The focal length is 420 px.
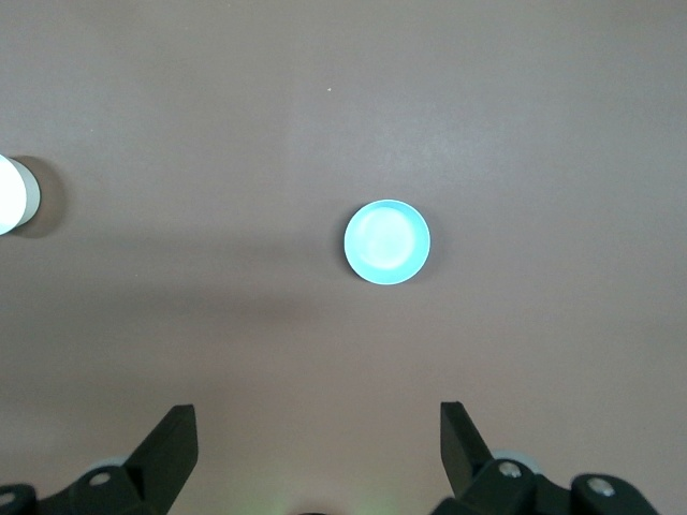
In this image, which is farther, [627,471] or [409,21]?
[627,471]

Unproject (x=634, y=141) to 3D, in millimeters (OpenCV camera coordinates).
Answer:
(418, -171, 596)

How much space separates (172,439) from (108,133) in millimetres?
591

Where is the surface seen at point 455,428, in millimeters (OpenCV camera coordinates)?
(34, 52, 127)

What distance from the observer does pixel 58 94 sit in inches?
22.79

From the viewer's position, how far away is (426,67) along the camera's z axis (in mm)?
576

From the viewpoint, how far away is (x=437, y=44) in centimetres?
57.1

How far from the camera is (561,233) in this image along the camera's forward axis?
61.9 centimetres

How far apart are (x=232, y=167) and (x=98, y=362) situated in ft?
1.232

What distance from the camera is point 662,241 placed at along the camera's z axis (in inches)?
24.52

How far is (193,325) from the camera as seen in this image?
25.24 inches

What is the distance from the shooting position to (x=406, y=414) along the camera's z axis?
2.200 ft

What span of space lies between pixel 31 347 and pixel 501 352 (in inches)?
29.08

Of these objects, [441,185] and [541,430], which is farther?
[541,430]

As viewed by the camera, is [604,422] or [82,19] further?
[604,422]

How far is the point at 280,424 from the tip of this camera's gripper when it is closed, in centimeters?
55.7

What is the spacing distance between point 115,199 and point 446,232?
490 millimetres

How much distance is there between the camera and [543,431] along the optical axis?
678 mm

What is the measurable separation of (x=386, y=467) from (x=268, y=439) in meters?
0.201

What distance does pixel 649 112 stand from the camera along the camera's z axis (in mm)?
589

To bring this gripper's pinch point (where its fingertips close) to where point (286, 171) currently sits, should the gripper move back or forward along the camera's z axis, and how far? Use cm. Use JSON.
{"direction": "forward", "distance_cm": 43.7}

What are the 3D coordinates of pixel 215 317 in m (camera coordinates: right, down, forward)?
(-0.202, 0.089, 0.639)

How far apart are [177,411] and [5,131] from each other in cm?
65.7

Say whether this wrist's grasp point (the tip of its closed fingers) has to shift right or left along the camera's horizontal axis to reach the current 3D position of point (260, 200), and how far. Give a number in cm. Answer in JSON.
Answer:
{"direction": "left", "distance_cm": 11.5}

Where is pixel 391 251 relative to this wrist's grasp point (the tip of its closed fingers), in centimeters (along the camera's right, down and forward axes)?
(7.7, -7.1, 45.1)
